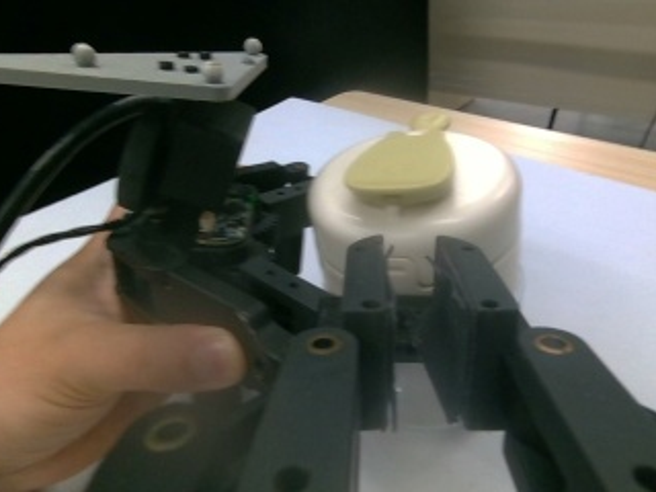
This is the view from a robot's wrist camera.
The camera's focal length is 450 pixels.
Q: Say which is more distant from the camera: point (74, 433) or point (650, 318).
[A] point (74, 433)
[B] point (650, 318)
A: [B] point (650, 318)
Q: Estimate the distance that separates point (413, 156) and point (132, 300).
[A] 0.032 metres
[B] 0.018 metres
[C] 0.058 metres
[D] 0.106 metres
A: [D] 0.106 metres
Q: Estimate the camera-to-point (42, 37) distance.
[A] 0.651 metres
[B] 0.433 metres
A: [A] 0.651 metres
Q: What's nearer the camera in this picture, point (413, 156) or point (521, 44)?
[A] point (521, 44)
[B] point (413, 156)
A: [B] point (413, 156)
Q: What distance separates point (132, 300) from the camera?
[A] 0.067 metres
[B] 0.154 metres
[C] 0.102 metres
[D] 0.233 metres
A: [B] 0.154 metres
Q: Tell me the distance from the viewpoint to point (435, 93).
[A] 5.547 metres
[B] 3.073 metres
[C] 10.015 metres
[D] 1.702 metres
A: [D] 1.702 metres
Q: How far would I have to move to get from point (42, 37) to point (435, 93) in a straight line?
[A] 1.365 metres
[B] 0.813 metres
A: [A] 1.365 metres
